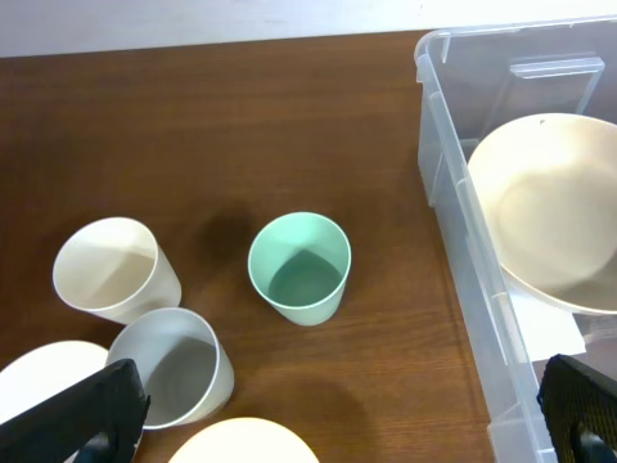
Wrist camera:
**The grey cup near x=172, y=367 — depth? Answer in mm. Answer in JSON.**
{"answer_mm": 355}

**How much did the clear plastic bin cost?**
Can't tell from the photo

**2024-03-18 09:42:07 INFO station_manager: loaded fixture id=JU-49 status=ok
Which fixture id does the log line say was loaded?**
The log line says fixture JU-49 was loaded.

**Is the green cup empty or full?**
Empty

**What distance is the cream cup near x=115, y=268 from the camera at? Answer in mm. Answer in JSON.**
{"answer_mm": 379}

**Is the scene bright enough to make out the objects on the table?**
Yes, the scene is well lit and the objects are easy to make out.

